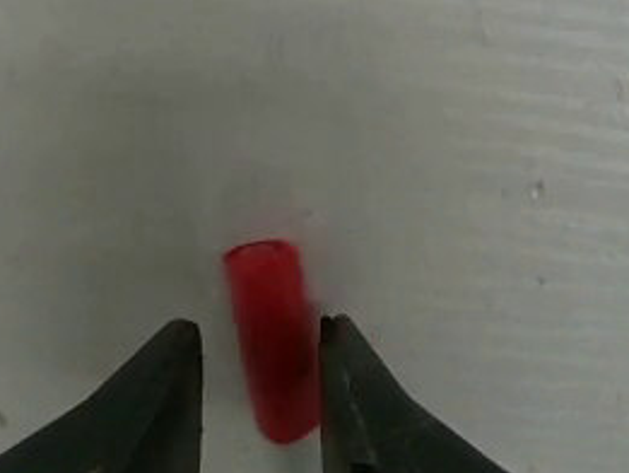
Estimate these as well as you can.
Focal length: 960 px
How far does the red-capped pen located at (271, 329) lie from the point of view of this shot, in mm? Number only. 153
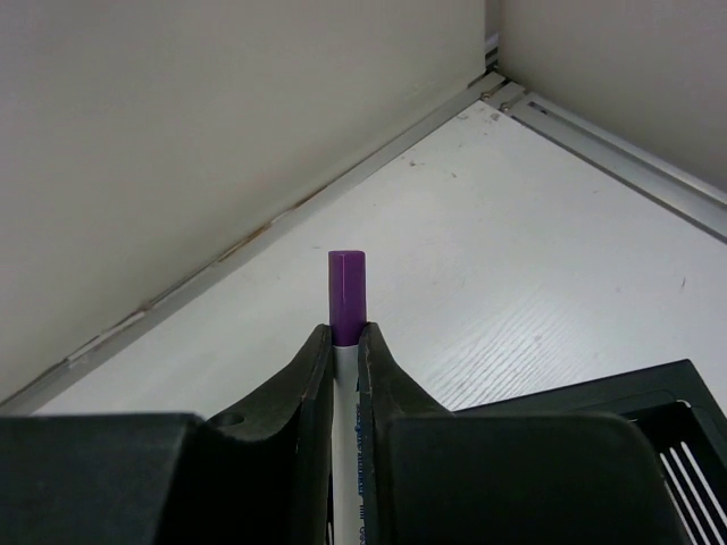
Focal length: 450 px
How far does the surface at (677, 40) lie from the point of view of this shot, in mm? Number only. 353
